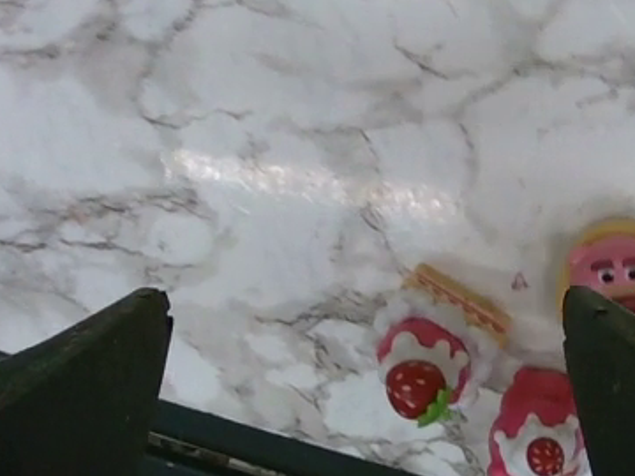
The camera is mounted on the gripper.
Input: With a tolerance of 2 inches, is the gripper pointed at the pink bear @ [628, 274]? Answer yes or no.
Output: no
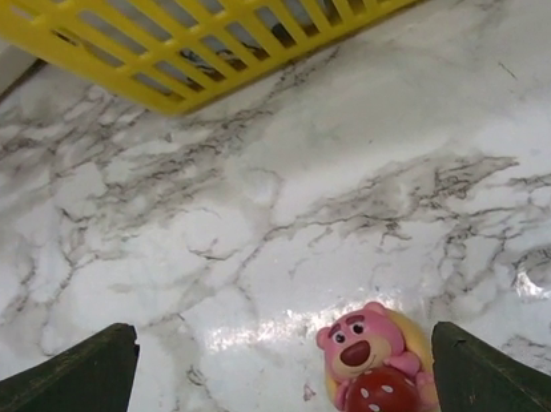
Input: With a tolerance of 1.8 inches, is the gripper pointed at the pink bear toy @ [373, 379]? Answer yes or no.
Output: no
